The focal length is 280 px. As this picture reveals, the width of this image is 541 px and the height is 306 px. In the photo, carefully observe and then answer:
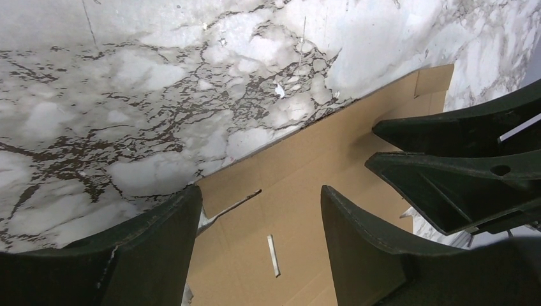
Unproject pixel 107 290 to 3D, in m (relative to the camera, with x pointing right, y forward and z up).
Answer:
(-0.038, 0.063, -0.031)

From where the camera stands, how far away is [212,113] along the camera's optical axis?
14.3cm

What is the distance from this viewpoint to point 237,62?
14.2 cm

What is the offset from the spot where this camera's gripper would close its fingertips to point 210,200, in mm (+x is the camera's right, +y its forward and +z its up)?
(-29, 10, -7)

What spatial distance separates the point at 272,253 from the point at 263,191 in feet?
0.185

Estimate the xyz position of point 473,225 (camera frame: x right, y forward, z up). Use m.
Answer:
(0.139, 0.189, -0.048)

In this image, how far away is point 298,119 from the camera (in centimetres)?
18.4

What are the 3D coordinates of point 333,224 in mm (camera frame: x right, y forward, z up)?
(25, 116, -28)

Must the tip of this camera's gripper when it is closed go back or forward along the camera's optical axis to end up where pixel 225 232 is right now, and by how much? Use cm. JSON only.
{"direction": "forward", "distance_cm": 2.5}

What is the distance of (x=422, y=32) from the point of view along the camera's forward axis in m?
0.247

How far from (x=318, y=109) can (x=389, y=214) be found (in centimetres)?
20.4

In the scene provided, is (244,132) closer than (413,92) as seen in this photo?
Yes

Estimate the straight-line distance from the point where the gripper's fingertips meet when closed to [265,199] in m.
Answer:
0.040

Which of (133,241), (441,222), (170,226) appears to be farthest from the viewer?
(441,222)

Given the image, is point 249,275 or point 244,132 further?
point 249,275

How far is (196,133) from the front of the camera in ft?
0.463

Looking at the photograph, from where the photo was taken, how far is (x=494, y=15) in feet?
1.127

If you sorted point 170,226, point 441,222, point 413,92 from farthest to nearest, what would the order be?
point 413,92 → point 441,222 → point 170,226

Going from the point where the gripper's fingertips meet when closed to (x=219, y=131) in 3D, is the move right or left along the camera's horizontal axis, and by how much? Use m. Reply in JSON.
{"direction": "left", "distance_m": 0.021}

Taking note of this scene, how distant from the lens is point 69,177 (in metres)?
0.112

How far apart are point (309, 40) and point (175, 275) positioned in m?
0.145

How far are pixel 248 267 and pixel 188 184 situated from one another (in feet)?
0.281

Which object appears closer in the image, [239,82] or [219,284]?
[239,82]

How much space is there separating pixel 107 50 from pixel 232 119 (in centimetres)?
6.6

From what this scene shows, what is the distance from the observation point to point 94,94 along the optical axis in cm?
10.8

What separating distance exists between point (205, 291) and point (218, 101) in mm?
122

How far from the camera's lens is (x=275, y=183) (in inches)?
7.46
